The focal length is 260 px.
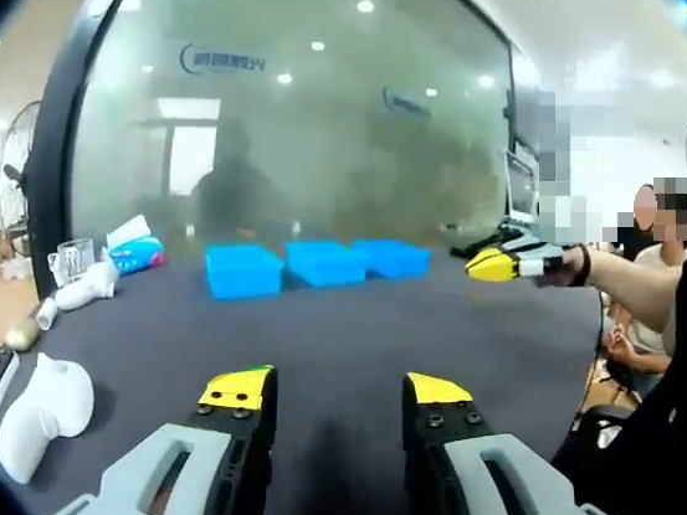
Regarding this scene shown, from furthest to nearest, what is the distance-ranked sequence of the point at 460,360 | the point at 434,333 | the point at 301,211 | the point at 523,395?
the point at 301,211 > the point at 434,333 > the point at 460,360 > the point at 523,395

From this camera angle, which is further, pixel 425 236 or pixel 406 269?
pixel 425 236

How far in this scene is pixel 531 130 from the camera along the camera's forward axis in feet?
2.29

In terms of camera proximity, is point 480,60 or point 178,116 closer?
point 178,116

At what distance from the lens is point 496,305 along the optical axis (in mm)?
413

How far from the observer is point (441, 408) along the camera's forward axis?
0.250ft

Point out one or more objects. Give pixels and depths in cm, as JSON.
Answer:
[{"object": "tissue pack", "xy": [136, 253], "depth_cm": 42.4}, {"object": "dark table", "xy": [347, 328], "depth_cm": 32.2}]

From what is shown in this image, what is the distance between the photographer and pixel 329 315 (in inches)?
14.03

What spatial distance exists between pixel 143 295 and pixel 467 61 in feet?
4.90

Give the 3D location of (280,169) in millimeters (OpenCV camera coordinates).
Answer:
(-167, -233, 656)

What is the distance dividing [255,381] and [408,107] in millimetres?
968

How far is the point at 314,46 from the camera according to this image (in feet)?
1.96

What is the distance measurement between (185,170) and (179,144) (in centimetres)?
7.0

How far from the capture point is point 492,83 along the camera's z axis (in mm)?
1038

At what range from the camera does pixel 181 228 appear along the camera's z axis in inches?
22.06

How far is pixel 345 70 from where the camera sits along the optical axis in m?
0.67

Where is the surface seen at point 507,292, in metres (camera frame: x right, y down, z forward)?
(0.353, 0.073, 0.487)

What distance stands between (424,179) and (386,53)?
0.49 metres
